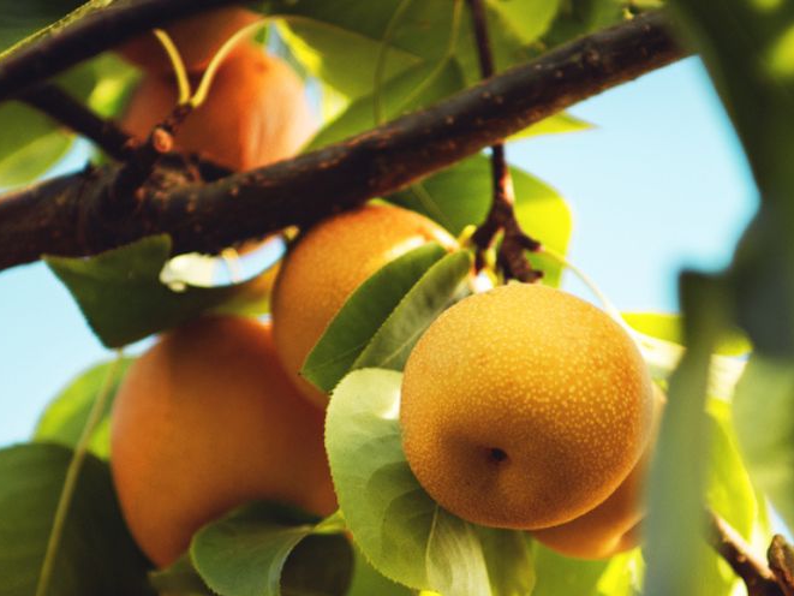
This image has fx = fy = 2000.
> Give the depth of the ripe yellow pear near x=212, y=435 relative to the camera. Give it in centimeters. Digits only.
73.9
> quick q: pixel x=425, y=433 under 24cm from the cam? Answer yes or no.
no
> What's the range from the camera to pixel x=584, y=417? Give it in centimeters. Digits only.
58.7
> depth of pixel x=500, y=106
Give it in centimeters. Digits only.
71.5
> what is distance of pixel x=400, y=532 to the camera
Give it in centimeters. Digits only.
61.7
